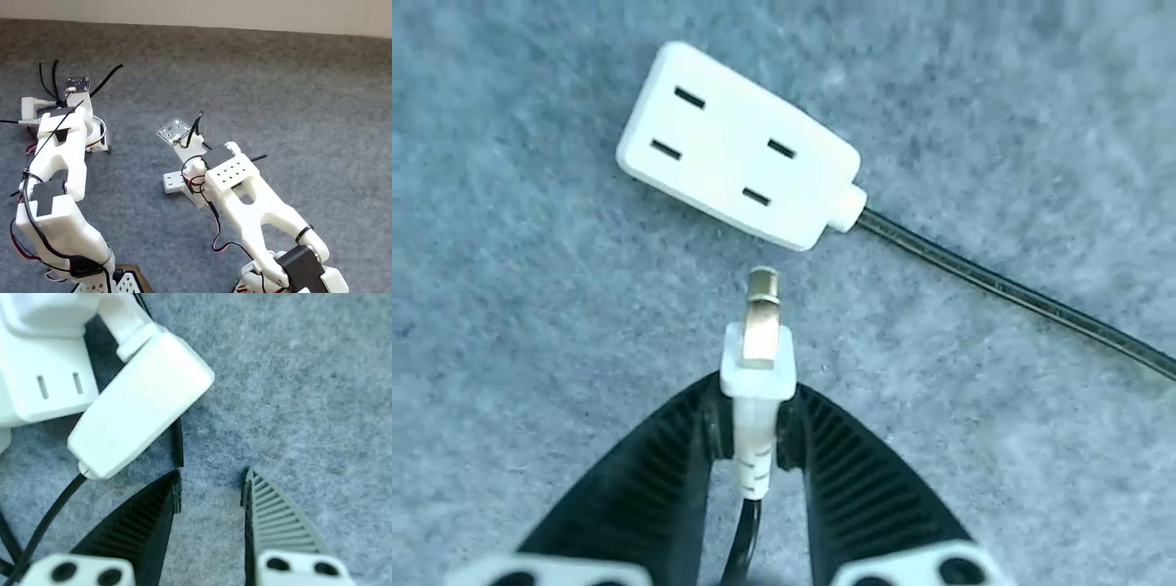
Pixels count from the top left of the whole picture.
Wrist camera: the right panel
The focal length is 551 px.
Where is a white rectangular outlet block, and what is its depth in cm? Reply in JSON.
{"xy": [736, 148], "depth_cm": 11.8}
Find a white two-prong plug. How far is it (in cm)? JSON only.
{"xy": [756, 368], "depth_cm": 11.4}
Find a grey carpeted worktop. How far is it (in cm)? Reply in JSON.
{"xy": [514, 368], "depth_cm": 15.8}
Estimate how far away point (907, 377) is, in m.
0.161
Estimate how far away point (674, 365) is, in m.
0.159
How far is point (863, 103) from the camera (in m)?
0.135
